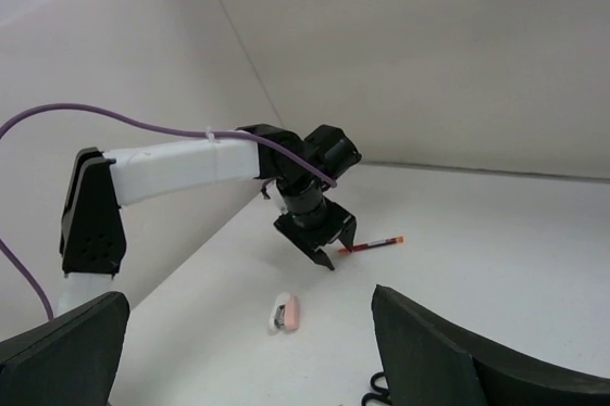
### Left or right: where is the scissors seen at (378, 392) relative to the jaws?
Hmm, right.

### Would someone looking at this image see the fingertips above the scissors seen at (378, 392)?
Yes.

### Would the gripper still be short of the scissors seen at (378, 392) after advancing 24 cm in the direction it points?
no

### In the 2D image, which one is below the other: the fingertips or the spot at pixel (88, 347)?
In the 2D image, the spot at pixel (88, 347) is below the fingertips.

